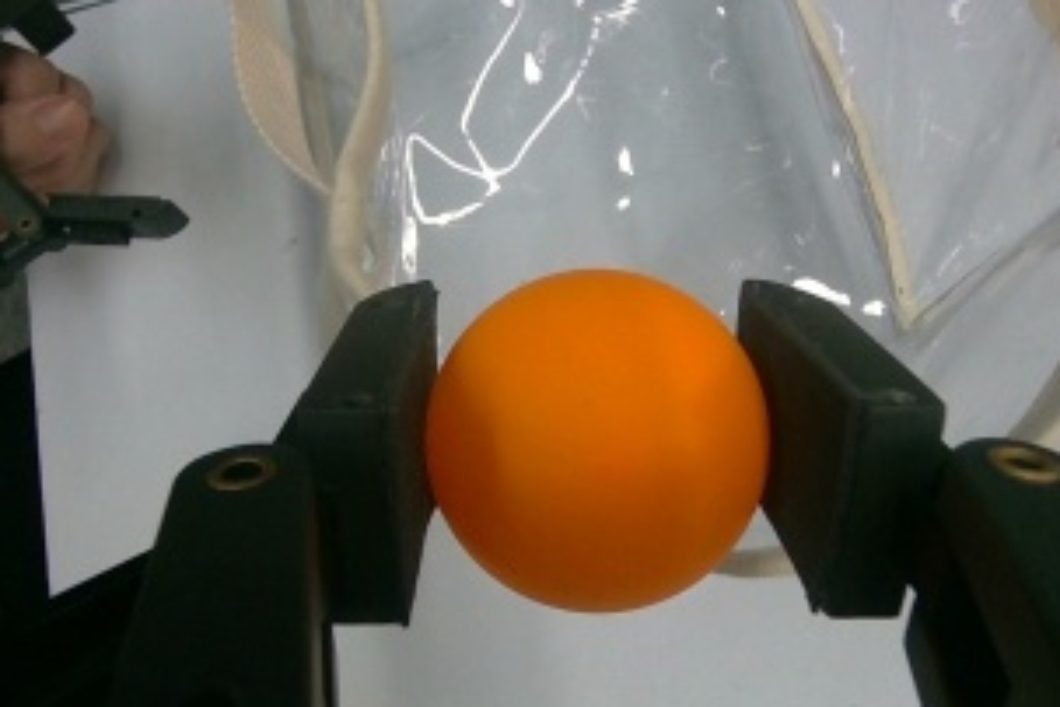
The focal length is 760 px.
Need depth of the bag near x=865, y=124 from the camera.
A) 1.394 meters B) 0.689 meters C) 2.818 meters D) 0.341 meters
D
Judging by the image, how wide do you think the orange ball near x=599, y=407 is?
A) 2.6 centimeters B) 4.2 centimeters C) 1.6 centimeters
B
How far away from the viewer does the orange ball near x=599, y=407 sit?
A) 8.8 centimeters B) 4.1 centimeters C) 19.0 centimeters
A
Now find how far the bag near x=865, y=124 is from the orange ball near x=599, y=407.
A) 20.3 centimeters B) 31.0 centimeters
B
